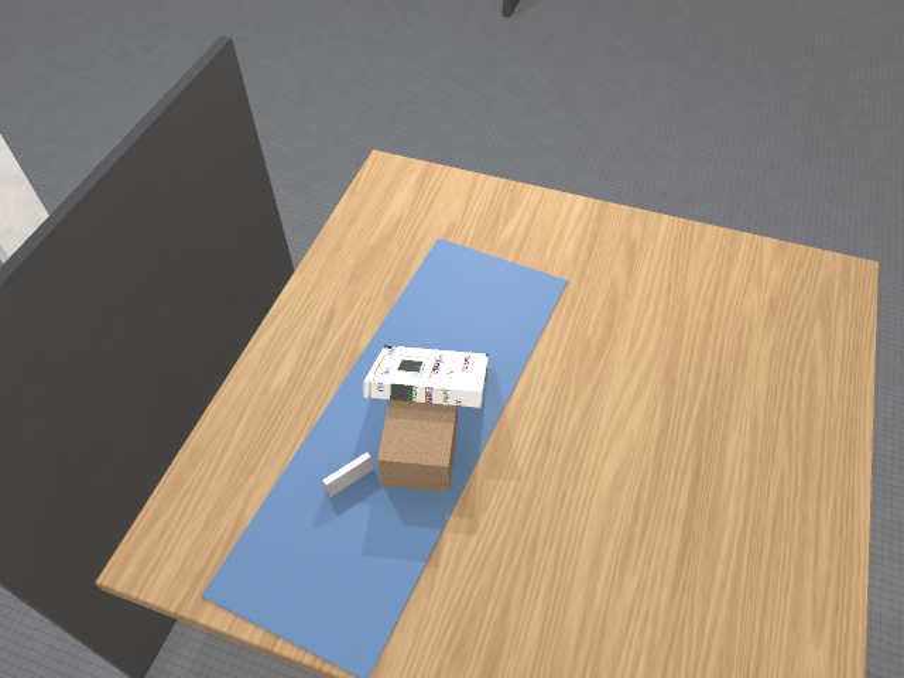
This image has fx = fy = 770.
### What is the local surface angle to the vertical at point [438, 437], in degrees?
90°

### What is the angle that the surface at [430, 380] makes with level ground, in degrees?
33°

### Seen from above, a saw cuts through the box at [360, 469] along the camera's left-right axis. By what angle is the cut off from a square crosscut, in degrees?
55°

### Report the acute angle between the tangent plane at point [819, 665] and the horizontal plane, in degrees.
0°

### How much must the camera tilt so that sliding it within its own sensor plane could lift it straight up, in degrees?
53°

